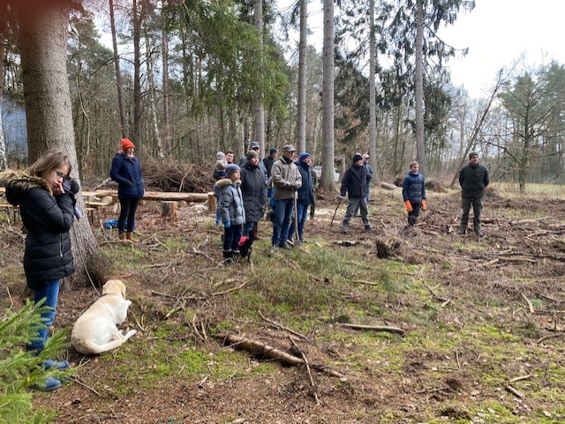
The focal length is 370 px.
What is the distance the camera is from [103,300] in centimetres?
370

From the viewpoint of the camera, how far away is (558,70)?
1113 inches

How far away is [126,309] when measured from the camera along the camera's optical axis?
386cm

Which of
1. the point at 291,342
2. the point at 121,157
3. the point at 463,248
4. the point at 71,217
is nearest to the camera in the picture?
the point at 71,217

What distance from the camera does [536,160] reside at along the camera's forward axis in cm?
1978

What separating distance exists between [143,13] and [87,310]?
2.84 m

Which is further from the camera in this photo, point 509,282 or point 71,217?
point 509,282

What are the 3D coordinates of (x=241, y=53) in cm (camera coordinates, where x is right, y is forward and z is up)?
(-74, 676, 287)

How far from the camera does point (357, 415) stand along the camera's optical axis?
264 centimetres

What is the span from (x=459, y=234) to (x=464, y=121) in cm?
2734

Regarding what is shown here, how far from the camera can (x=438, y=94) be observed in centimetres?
2039

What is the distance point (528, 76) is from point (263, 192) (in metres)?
18.9

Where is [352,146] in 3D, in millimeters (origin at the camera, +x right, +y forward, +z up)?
(5004, 26719, 4657)

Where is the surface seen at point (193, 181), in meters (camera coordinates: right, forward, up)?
(-3.34, 14.12, 1.16)

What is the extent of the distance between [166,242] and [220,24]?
4037 millimetres

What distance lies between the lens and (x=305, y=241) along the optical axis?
7910mm

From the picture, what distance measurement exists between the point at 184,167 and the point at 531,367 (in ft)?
42.9

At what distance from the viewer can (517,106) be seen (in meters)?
25.0

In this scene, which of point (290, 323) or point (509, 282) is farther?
point (509, 282)

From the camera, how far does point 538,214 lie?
1255 centimetres

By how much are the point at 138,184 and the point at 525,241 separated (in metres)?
8.32

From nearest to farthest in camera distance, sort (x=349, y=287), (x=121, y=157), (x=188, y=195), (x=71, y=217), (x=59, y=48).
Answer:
(x=71, y=217), (x=59, y=48), (x=349, y=287), (x=121, y=157), (x=188, y=195)

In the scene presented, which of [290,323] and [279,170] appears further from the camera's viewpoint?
[279,170]
